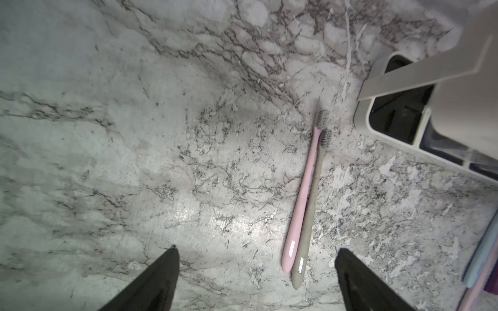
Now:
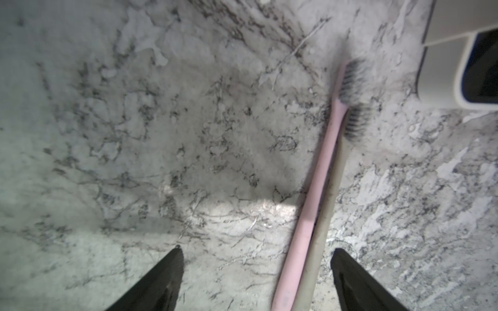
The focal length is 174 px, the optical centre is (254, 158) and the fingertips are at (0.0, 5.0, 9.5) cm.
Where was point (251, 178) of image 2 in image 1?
[272, 167]
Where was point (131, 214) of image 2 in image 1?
[208, 183]
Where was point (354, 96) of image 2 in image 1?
[322, 125]
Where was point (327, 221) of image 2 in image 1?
[315, 195]
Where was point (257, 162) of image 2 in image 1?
[276, 158]
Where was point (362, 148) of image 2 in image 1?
[332, 153]
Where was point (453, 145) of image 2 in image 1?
[386, 154]
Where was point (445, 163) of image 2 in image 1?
[383, 165]
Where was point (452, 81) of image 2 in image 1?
[365, 119]
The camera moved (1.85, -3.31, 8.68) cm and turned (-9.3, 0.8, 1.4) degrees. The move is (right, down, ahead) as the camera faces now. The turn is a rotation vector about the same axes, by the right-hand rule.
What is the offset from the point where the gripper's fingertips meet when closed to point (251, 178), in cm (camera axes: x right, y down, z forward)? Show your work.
In image 1: (272, 167)
Lens distortion: small
Corrected for the turn = (272, 167) rotated by (9.3, -0.8, -1.4) degrees = (269, 138)
Disparity in y = 138 - 178 = -40 px
Pixels from centre = 138 - 158 = -20 px
Depth = (focal length · move down - pixels from centre · move ahead) / disparity = (174 · (-3.31) - (-20) · 8.68) / (-40) = (-575.94 - (-173.6)) / (-40) = -402.34 / (-40) = 10.1 cm
Right of the camera = (x - centre x) · depth / focal length = (251 - 254) · 10.1 / 174 = -0.2 cm
Down from the camera = (y - centre y) · depth / focal length = (178 - 158) · 10.1 / 174 = 1.2 cm
From the fingertips = (right, down, depth) - fingertips = (-0.2, 1.2, 10.1) - (0.0, 5.0, 9.5) = (-0.2, -3.8, 0.6) cm
If I closed now, would that point be between the fingertips? no
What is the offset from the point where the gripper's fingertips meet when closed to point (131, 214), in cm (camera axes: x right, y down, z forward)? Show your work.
In image 1: (208, 183)
Lens distortion: small
Corrected for the turn = (208, 183) rotated by (9.3, -0.8, -1.4) degrees = (206, 156)
Disparity in x = 206 - 131 = 75 px
Pixels from centre = 206 - 254 = -48 px
Depth = (focal length · move right - pixels from centre · move ahead) / disparity = (174 · 1.85 - (-48) · 8.68) / 75 = (321.9 - (-416.64)) / 75 = 738.54 / 75 = 9.8 cm
Right of the camera ≈ -7.0 cm
Down from the camera ≈ 3.0 cm
From the fingertips = (right, down, depth) - fingertips = (-7.0, 3.0, 9.8) - (0.0, 5.0, 9.5) = (-7.0, -2.0, 0.3) cm
If I closed now, would that point be between the fingertips? no
